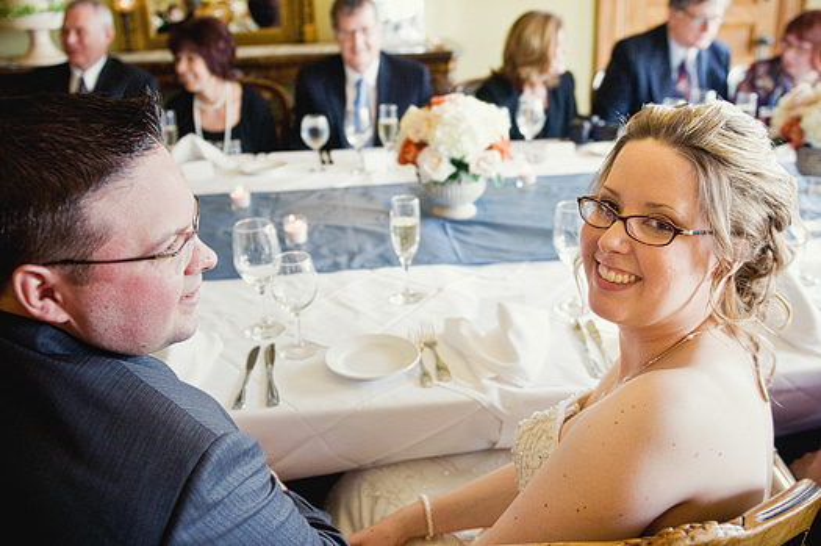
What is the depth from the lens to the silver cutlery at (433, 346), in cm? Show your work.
Opposite edges: (422, 323), (445, 382)
Real size across the view ~ 14.1 cm
Size in pixels = sqrt((445 - 422)**2 + (382 - 323)**2) = 63 px
Focal length ~ 650 px
Distance from the camera = focal length * real size / size in pixels = 650 * 14.1 / 63 = 145.5 cm
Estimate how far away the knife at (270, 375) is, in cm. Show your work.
Opposite edges: (270, 343), (273, 407)
Real size across the view ~ 13.0 cm
Size in pixels = sqrt((273 - 270)**2 + (407 - 343)**2) = 64 px
Distance from the camera = focal length * real size / size in pixels = 650 * 13.0 / 64 = 132.0 cm
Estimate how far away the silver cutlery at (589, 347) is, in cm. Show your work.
Opposite edges: (582, 316), (600, 377)
Real size across the view ~ 13.7 cm
Size in pixels = sqrt((600 - 582)**2 + (377 - 316)**2) = 64 px
Distance from the camera = focal length * real size / size in pixels = 650 * 13.7 / 64 = 139.1 cm
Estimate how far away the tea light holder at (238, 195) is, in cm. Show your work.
Opposite edges: (240, 184), (240, 209)
Real size across the view ~ 9.1 cm
Size in pixels = 209 - 184 = 25 px
Distance from the camera = focal length * real size / size in pixels = 650 * 9.1 / 25 = 236.6 cm
